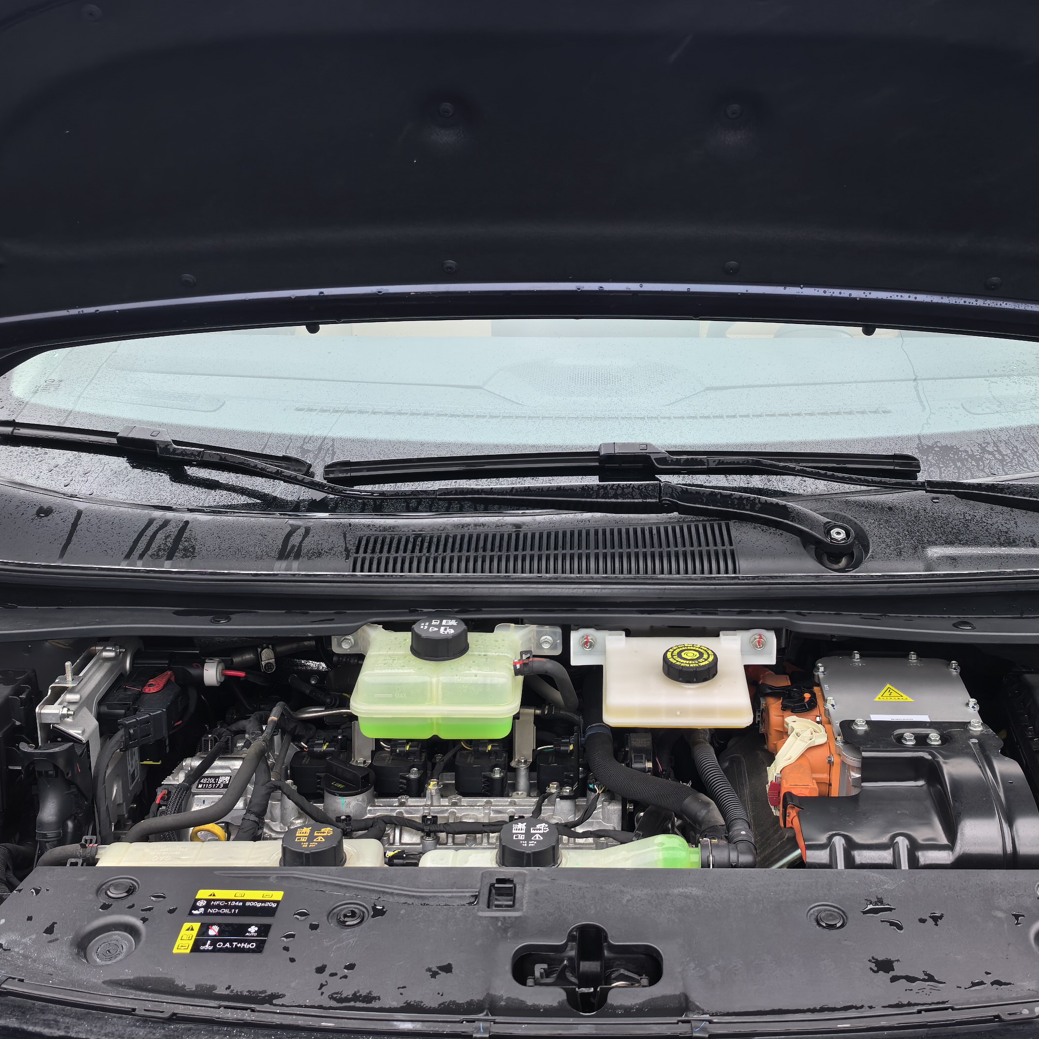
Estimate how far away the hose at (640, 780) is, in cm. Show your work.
Edges: (583, 687), (725, 836)
Actual span ≈ 17.7 cm
Span in the image = √((725 - 583)² + (836 - 687)²) = 206 px
Focal length ≈ 1400 px
Distance = focal length × actual span / span in the image = 1400 × 17.7 / 206 = 120.3 cm
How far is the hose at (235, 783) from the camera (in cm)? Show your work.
Edges: (126, 841), (286, 705)
Actual span ≈ 17.9 cm
Span in the image = √((286 - 126)² + (841 - 705)²) = 210 px
Distance = focal length × actual span / span in the image = 1400 × 17.9 / 210 = 119.3 cm
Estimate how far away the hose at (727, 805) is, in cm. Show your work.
Edges: (702, 728), (721, 867)
Actual span ≈ 11.6 cm
Span in the image = √((721 - 702)² + (867 - 728)²) = 140 px
Distance = focal length × actual span / span in the image = 1400 × 11.6 / 140 = 116.0 cm
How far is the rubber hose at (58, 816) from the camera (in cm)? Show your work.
Edges: (42, 773), (38, 859)
Actual span ≈ 7.4 cm
Span in the image = √((42 - 38)² + (859 - 773)²) = 86 px
Distance = focal length × actual span / span in the image = 1400 × 7.4 / 86 = 120.5 cm
